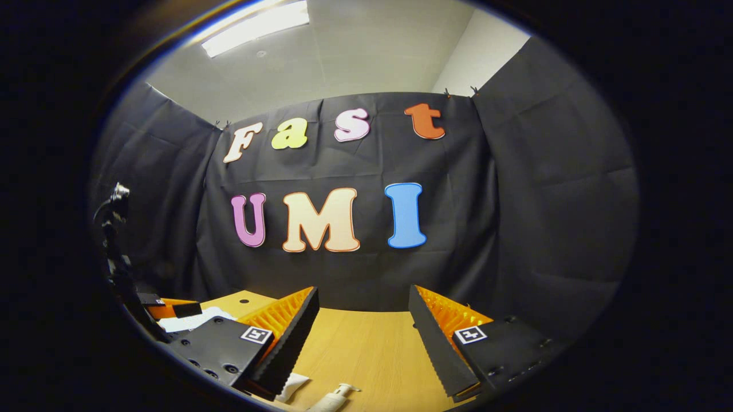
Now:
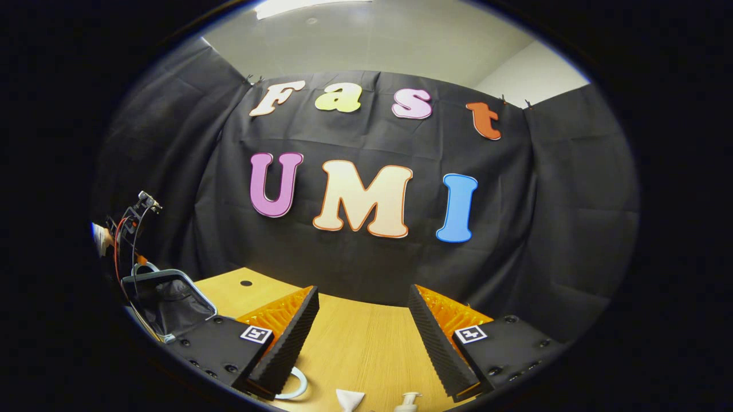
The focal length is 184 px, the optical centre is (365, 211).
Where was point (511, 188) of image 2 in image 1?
[464, 183]
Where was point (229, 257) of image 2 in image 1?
[231, 283]
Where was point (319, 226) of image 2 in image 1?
[288, 250]
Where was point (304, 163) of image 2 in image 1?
[268, 201]
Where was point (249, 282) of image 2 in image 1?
[247, 300]
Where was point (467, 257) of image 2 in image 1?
[427, 259]
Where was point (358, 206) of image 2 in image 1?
[315, 229]
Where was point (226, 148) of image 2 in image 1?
[211, 194]
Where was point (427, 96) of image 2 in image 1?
[364, 114]
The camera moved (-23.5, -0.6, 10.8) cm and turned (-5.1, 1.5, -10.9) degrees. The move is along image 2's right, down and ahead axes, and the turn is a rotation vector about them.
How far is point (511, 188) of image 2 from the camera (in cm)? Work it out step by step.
Same point in image 1: (464, 183)
Lens distortion: too large to triangulate
Depth ≈ 70.1 cm
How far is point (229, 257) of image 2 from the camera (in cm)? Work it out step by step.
Same point in image 1: (231, 283)
Lens distortion: too large to triangulate
Depth ≈ 77.3 cm
